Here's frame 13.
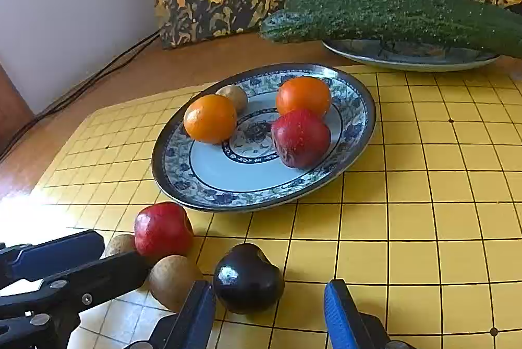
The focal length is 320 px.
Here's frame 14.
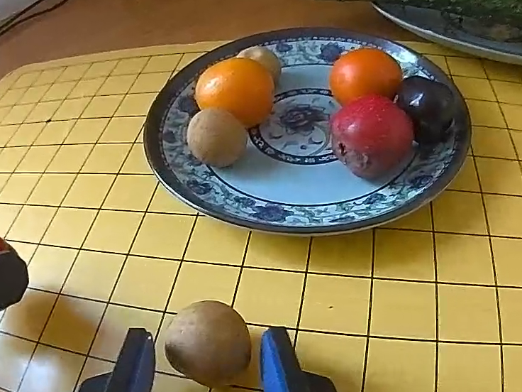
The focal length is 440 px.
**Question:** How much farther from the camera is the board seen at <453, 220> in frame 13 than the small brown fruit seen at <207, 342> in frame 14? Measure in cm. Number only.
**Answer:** 2.2

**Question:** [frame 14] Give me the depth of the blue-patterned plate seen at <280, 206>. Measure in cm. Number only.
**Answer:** 16.8

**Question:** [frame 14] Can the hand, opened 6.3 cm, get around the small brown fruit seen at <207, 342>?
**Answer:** yes

